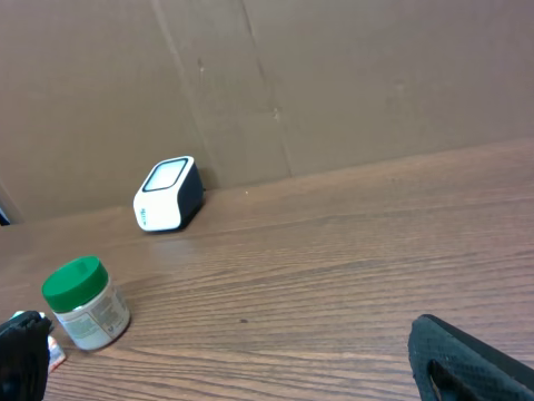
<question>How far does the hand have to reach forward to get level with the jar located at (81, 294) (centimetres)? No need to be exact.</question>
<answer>22cm.</answer>
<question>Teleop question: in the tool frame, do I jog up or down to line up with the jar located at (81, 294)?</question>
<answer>Down.</answer>
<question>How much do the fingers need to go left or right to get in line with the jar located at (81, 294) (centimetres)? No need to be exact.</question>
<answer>Left 16cm.</answer>
